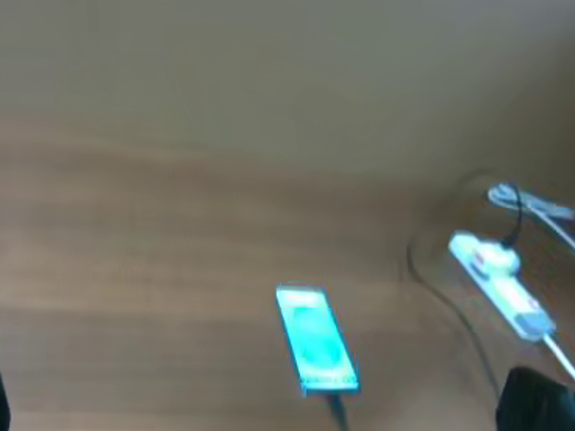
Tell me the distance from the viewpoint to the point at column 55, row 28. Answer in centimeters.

Around 69.4 centimeters

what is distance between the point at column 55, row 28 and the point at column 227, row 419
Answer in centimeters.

Around 57.5 centimeters

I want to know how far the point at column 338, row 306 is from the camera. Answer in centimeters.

Around 65.6 centimeters

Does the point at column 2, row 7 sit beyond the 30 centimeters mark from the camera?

Yes

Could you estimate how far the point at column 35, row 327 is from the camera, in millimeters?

Around 485 millimeters

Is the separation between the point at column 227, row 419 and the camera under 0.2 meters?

No

